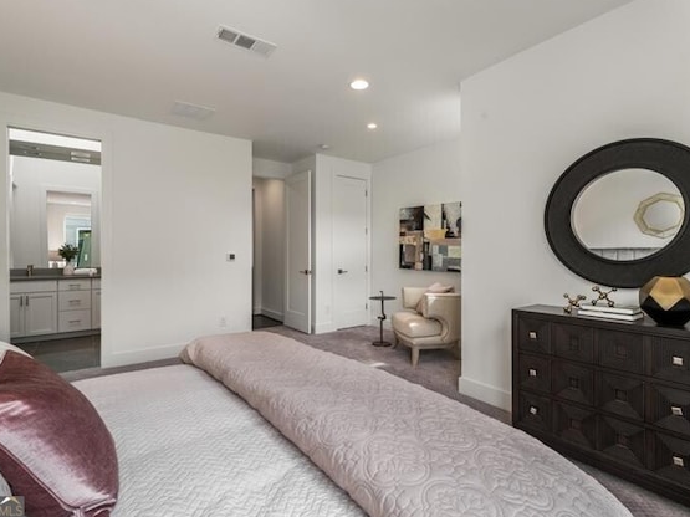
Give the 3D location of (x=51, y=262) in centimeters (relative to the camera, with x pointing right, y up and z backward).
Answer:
(-437, -7, -542)

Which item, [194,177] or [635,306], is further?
[194,177]

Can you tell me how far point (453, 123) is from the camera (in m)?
4.06

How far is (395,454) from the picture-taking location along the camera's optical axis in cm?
93

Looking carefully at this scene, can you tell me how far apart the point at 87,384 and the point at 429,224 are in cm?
413

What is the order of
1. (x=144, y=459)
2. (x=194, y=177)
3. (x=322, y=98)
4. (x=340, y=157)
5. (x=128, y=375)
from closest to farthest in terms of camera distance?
1. (x=144, y=459)
2. (x=128, y=375)
3. (x=322, y=98)
4. (x=194, y=177)
5. (x=340, y=157)

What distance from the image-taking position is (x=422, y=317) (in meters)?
4.05

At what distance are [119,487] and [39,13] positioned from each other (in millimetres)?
2688

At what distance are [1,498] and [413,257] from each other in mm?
4740

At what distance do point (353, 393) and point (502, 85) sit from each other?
2.58 meters

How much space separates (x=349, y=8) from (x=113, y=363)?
3841mm

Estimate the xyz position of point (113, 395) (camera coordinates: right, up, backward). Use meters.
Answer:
(-0.95, -0.56, -1.49)

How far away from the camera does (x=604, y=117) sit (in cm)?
223

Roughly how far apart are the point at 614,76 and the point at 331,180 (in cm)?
370

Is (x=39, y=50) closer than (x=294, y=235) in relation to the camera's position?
Yes

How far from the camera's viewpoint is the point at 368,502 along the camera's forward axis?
81 cm

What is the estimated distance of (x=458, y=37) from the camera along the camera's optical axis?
7.97 feet

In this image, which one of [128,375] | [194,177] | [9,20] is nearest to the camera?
[128,375]

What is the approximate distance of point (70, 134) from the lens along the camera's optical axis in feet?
11.6

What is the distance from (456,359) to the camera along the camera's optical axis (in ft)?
13.4

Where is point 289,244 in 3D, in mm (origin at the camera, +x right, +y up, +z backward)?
(-892, 228, -5807)

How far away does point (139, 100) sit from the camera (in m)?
3.36

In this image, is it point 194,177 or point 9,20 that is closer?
point 9,20
